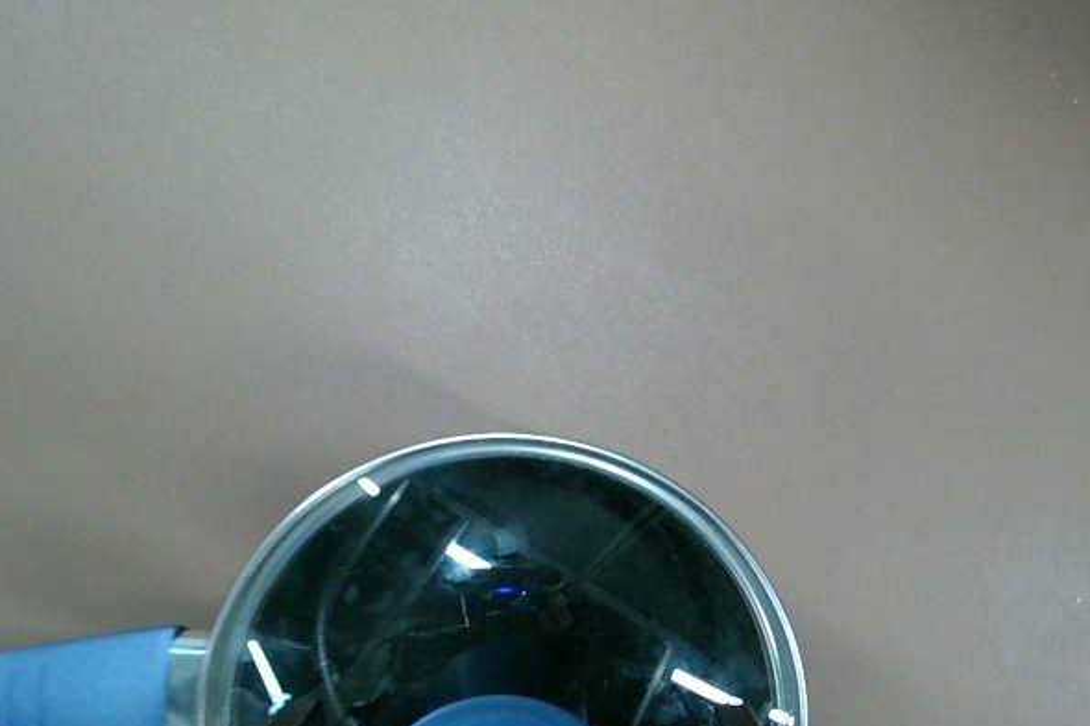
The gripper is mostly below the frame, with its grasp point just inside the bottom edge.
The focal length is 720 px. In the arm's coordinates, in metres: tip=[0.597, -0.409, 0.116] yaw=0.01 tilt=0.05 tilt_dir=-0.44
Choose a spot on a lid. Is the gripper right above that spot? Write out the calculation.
Lid: at (492, 564)
Where the gripper would land: (520, 722)
Error right in the image ≈ -0.008 m
Error up in the image ≈ 0.024 m
Image right, in the arm's axes = (cos(yaw), sin(yaw)) = (cos(0.01), sin(0.01)) = (1.000, 0.010)
Image up, in the arm's axes = (-sin(yaw), cos(yaw)) = (-0.010, 1.000)
Move = error right × image right + error up × image up = -0.008 × (1.000, 0.010) + 0.024 × (-0.010, 1.000) = (-0.008, 0.024) m
Goal = tip + move = (0.597, -0.409) + (-0.008, 0.024) = (0.589, -0.385) m
Distance to move = √((-0.008)² + 0.024²) = 0.025 m
Lined up (within 0.02 m)? 0.025 ≥ 0.02, so no
